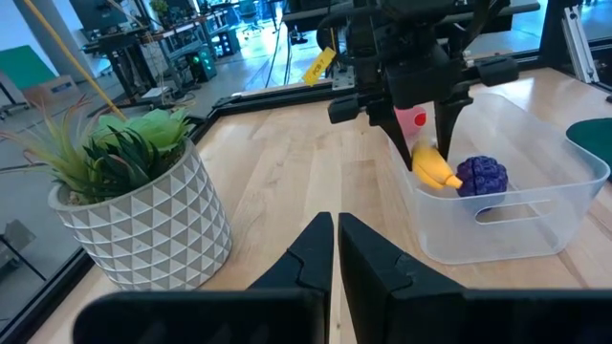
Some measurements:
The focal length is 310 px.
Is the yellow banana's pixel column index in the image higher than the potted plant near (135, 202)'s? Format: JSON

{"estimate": "yes"}

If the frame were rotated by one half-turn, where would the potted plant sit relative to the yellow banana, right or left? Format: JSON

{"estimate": "right"}

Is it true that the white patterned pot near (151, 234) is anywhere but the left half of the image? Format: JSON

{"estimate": "no"}

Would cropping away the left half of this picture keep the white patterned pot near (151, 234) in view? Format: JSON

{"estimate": "no"}

